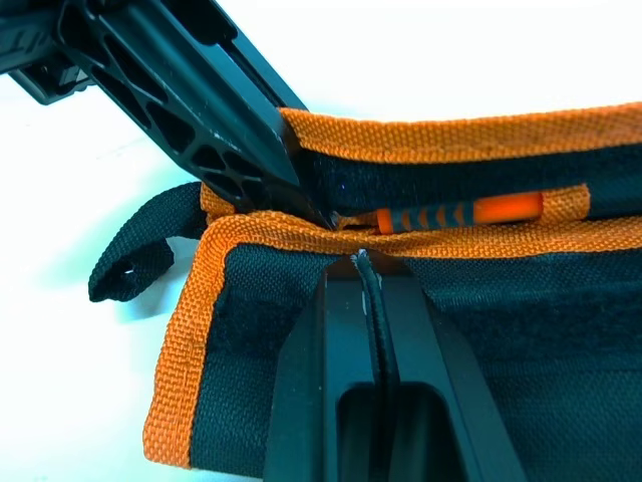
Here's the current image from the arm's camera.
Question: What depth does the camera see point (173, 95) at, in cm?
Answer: Somewhere near 8.7 centimetres.

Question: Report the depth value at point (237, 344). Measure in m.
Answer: About 0.094 metres from the camera.

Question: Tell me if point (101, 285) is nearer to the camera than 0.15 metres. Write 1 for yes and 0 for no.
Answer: 1

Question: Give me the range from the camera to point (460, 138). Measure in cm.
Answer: It's 8.3 centimetres away.

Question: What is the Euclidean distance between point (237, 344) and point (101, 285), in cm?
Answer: Just about 4.5 centimetres.

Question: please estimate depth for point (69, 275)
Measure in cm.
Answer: 12.6 centimetres or so.

